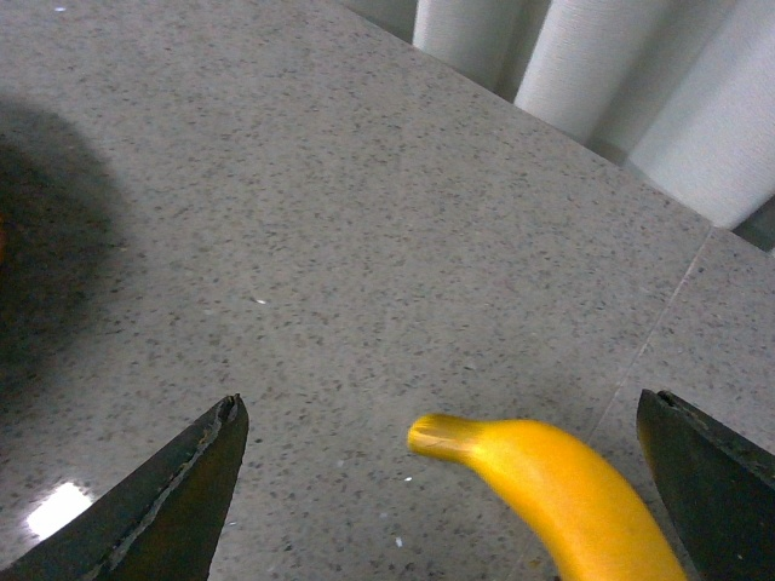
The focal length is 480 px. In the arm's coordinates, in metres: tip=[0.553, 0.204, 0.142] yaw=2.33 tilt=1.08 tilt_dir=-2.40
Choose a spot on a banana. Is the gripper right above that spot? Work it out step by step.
Banana: pixel (562, 496)
Going straight down, the gripper lands at: (392, 496)
Gap right in the image: about 0.057 m
Gap up in the image: about -0.005 m
Image right, in the arm's axes = (cos(yaw), sin(yaw)) = (cos(2.33), sin(2.33)) = (-0.688, 0.725)
Image up, in the arm's axes = (-sin(yaw), cos(yaw)) = (-0.725, -0.688)
Move = gap right * image right + gap up * image up = 0.057 * (-0.688, 0.725) + (-0.005) * (-0.725, -0.688) = (-0.036, 0.045) m
Goal = tip + move = (0.553, 0.204) + (-0.036, 0.045) = (0.517, 0.249) m
Distance to move = sqrt((-0.036)^2 + 0.045^2) = 0.058 m
Lined up (within 0.02 m)? 0.058 >= 0.02, so no
